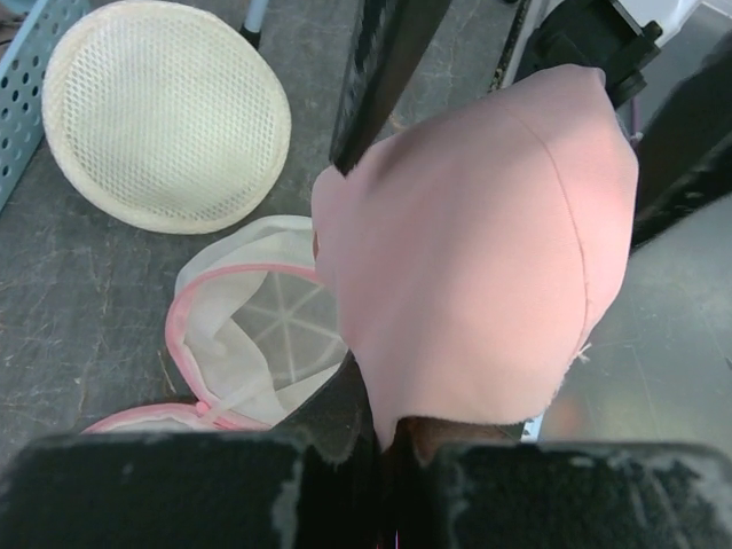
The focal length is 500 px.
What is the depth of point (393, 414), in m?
0.084
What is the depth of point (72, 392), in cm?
34.9
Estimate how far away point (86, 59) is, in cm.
33.1
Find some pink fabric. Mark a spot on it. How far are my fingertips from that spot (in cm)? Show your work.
Where the fingertips would meet: pixel (387, 337), depth ≈ 14.9 cm
Pink fabric: pixel (475, 219), depth ≈ 8.9 cm
Ahead = object depth - fingertip depth = 8.9 - 14.9 = -6.0 cm
Right of the fingertips ≈ 1.7 cm
Down from the fingertips ≈ -2.9 cm
Straight-line distance = sqrt(ahead^2 + right^2 + down^2) = sqrt((-6.0)^2 + 1.7^2 + (-2.9)^2) = 6.9 cm
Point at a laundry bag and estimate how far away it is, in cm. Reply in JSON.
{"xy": [256, 347], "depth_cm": 34.3}
